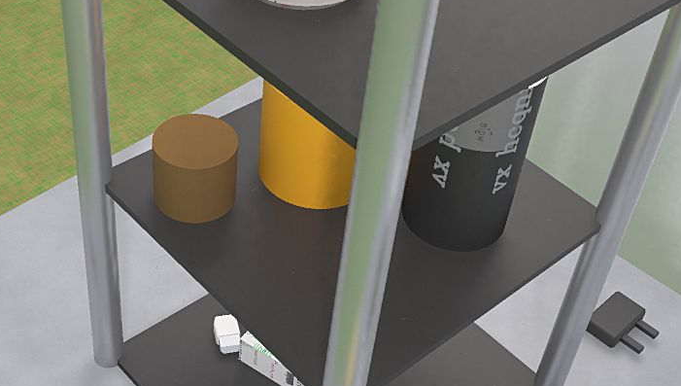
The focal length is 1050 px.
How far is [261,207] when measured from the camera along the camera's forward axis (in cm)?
63.2

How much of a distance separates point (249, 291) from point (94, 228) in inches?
5.09

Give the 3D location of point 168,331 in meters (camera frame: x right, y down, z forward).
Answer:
(-0.126, 0.101, 0.771)

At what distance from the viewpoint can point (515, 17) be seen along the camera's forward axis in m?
0.499

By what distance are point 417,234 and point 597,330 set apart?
25.7 centimetres

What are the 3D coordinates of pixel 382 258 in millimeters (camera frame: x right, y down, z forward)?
(18, 27, 440)

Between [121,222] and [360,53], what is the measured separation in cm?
44.3

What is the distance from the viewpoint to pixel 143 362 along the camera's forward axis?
74.8 centimetres

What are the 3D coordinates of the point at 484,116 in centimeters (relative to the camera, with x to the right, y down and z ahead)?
(7.5, -4.0, 54.4)

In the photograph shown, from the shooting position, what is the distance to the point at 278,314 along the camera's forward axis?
0.572m

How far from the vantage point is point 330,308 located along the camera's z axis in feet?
1.898

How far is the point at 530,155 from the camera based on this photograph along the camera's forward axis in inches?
42.05

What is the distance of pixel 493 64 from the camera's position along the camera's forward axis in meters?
0.468

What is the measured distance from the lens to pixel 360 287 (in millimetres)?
450

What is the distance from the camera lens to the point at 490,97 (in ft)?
1.477
